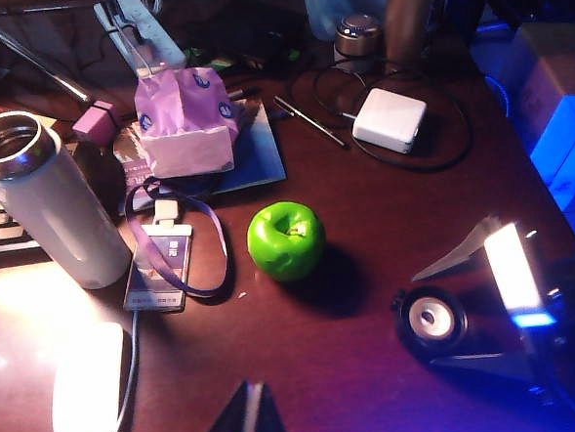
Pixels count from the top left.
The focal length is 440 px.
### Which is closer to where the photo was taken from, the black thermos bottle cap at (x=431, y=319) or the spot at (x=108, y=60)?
black thermos bottle cap at (x=431, y=319)

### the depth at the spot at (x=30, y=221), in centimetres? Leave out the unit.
38.0

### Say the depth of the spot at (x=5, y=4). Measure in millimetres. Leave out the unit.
601

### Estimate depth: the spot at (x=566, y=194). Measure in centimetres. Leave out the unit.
75.1

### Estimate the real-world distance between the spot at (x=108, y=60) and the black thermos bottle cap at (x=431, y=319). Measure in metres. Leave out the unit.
0.636

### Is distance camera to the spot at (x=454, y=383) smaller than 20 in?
Yep.

